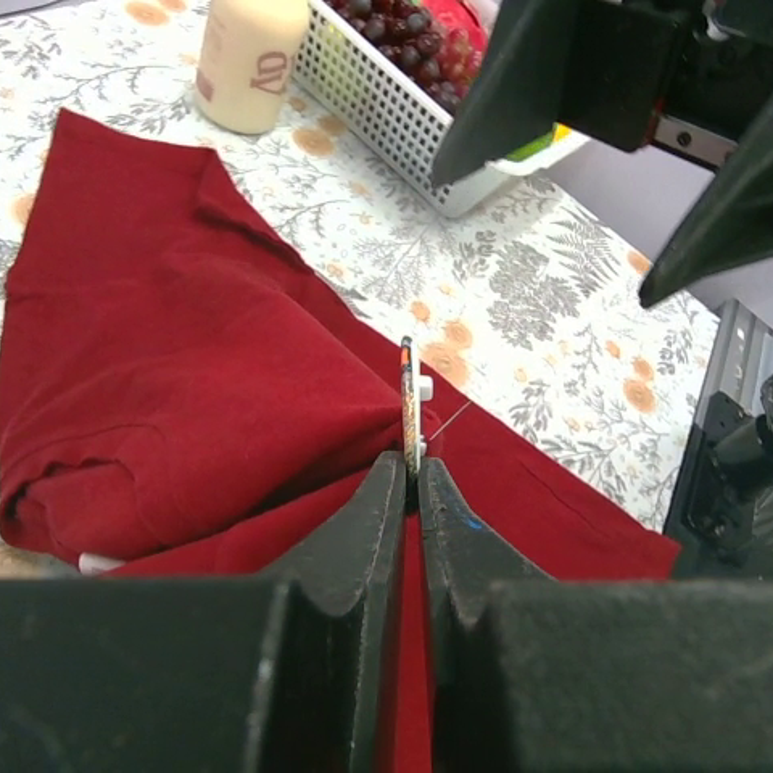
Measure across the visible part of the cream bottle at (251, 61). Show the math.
True size ≈ 7.6 cm
Edge pixels: (200, 50), (291, 71)
Size in pixels = √((291 - 200)² + (71 - 50)²) = 93 px
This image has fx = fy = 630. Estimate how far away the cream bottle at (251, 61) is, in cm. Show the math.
Depth = focal length · true size / size in pixels = 630 · 7.6 / 93 = 51.5 cm
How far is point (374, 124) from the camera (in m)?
0.610
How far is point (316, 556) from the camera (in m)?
0.086
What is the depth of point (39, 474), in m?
0.331
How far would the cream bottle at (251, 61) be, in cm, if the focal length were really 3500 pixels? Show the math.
Depth = focal length · true size / size in pixels = 3500 · 7.6 / 93 = 286.0 cm
